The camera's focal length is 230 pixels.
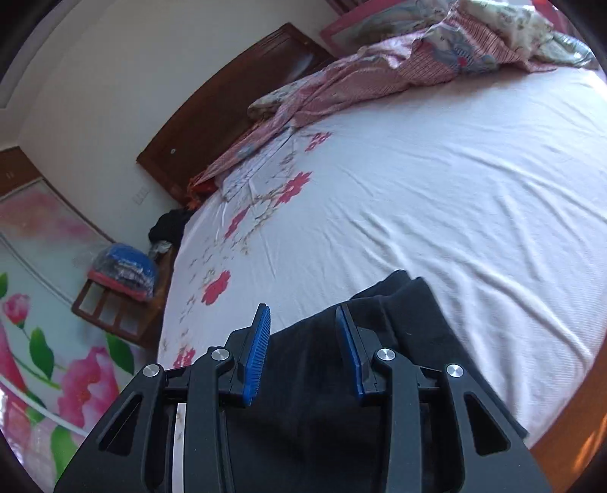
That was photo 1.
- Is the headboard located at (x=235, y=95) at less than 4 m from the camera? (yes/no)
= Yes.
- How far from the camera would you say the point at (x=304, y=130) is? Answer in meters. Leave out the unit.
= 0.831
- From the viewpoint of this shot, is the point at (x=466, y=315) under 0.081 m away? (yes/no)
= No.
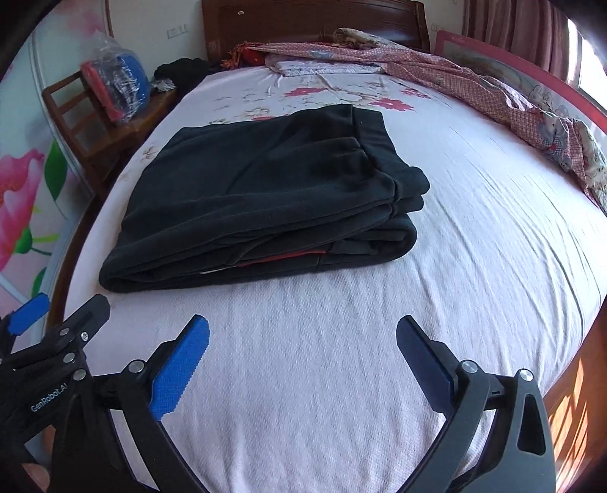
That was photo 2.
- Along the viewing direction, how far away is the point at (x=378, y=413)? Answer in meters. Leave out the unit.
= 0.127
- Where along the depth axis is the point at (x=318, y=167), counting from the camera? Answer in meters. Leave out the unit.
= 0.193
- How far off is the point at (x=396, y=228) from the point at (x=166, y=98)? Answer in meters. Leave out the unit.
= 1.307
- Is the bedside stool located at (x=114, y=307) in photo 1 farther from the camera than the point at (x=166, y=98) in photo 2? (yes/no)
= Yes.
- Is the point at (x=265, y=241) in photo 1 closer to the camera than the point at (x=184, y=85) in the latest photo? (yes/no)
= Yes.
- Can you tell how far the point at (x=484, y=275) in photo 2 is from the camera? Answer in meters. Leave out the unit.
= 0.180
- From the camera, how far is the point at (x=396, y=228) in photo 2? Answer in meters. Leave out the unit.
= 0.174
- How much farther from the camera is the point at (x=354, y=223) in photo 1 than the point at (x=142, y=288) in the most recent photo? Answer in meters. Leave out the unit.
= 0.162
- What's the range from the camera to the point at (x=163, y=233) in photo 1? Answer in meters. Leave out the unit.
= 1.492
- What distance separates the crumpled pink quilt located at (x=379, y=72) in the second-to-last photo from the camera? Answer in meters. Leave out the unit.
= 0.504
